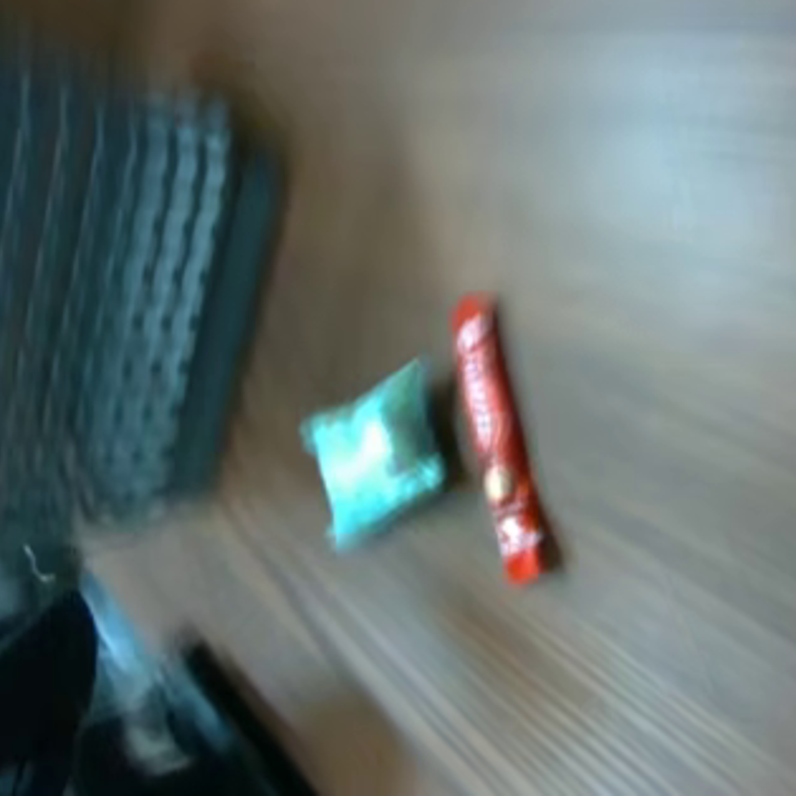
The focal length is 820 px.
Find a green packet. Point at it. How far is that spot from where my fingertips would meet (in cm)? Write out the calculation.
Where the fingertips would meet: at (488, 639), depth ~ 9.5 cm
Green packet: at (372, 440), depth ~ 48.2 cm
Forward = object depth - fingertip depth = 48.2 - 9.5 = 38.7 cm
Right of the fingertips ~ -6.9 cm
Down from the fingertips ~ 2.6 cm
Distance = sqrt(forward**2 + right**2 + down**2) = sqrt(38.7**2 + (-6.9)**2 + 2.6**2) = 39.4 cm
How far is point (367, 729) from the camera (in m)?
0.531
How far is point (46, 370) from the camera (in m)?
0.554
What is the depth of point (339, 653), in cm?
55.4
